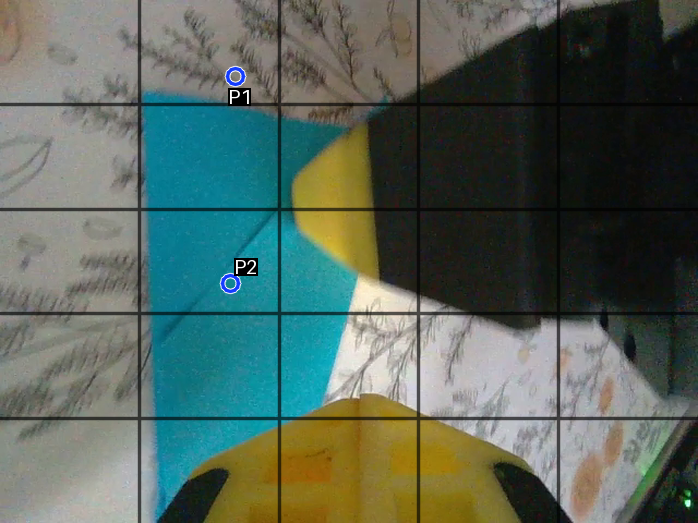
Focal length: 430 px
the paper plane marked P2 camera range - 11.3 cm
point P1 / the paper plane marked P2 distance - 5.5 cm
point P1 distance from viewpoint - 11.1 cm
